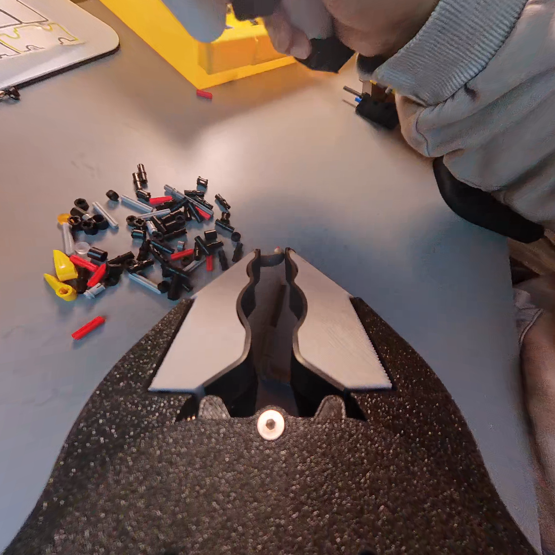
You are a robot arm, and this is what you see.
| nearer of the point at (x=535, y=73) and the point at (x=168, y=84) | The point at (x=535, y=73) |
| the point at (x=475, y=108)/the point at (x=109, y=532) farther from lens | The point at (x=475, y=108) |
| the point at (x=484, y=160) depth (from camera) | 23.5 centimetres |
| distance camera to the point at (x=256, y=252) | 13.2 centimetres |
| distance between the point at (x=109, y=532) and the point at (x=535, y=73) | 28.8 centimetres |
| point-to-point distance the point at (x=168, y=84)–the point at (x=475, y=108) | 27.6 centimetres |
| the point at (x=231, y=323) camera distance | 8.4 centimetres |
